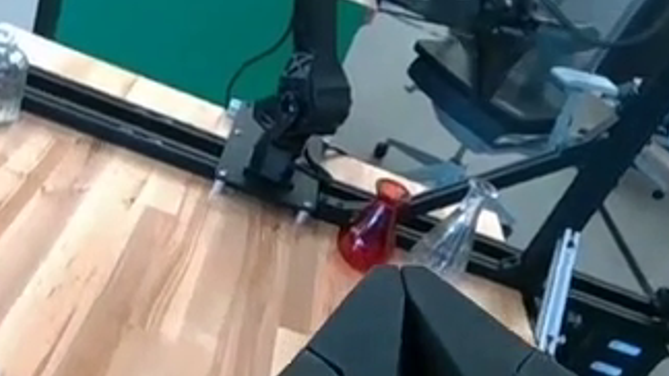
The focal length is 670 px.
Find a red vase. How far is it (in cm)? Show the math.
Pixel: (366, 242)
Edges: (350, 265), (406, 189)
Size in pixels = sqrt((406 - 350)^2 + (265 - 189)^2) = 94 px
Real size: about 11.0 cm
Depth = focal length * real size / size in pixels = 670 * 11.0 / 94 = 78.4 cm
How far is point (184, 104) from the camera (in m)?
0.93
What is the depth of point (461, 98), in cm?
242.7
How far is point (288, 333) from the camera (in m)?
0.65
